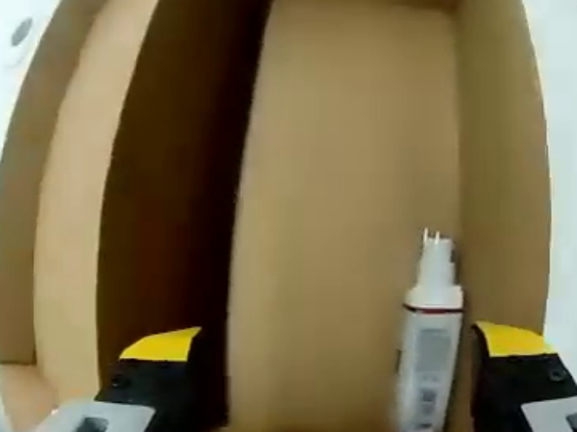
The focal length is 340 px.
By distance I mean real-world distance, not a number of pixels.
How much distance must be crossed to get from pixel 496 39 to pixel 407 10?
0.289 ft

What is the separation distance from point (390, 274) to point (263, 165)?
0.306 ft

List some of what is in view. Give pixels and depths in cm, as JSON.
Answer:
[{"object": "white tube-shaped bottle", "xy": [427, 349], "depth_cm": 14.5}, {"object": "cardboard shoe box", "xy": [350, 69], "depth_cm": 19.0}]

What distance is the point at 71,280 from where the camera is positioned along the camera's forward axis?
0.417 ft

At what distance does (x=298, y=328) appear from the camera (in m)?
0.182

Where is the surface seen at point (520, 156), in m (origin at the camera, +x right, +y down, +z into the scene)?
(0.089, -0.022, 0.108)

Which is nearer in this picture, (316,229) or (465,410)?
(465,410)

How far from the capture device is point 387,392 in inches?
6.75

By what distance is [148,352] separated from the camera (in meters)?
0.095

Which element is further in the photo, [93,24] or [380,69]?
[93,24]

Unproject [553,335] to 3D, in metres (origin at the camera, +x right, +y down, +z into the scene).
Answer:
(0.167, 0.084, 0.161)

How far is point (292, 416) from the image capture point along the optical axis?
178 mm

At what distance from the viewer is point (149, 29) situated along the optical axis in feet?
0.379

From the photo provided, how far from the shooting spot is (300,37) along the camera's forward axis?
7.77 inches

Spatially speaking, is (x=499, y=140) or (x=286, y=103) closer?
(x=499, y=140)

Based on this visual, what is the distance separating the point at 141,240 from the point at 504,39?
0.589 feet

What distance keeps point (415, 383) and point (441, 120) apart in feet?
0.483

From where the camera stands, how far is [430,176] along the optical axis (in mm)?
179
